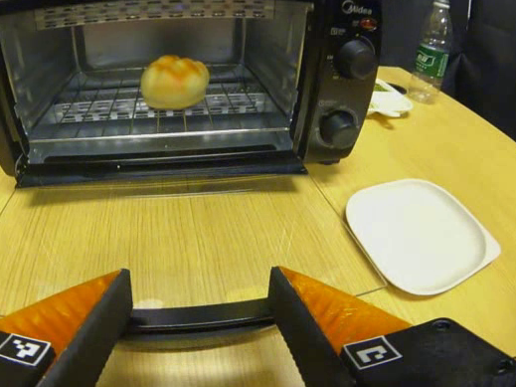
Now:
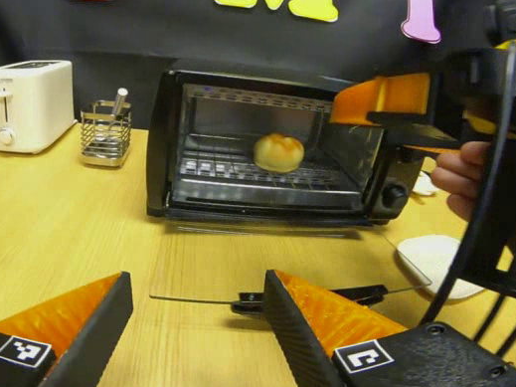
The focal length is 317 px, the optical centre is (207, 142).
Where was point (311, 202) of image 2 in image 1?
[219, 145]
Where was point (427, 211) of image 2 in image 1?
[396, 140]
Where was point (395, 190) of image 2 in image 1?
[337, 118]
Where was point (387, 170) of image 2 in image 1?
[318, 91]
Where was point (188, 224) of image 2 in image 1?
[55, 190]
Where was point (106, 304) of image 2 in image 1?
on the gripper
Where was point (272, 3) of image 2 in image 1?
out of view
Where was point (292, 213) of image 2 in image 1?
[193, 163]
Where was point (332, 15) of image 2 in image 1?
out of view
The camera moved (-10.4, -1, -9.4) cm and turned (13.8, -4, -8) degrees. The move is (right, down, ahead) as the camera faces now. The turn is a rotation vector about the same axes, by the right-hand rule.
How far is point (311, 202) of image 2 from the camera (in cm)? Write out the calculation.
In image 1: (219, 145)
Lens distortion: too large to triangulate
Depth by eye ~ 36.3 cm
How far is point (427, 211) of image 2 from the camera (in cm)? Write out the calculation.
In image 1: (396, 140)
Lens distortion: too large to triangulate
Depth by eye ~ 40.2 cm
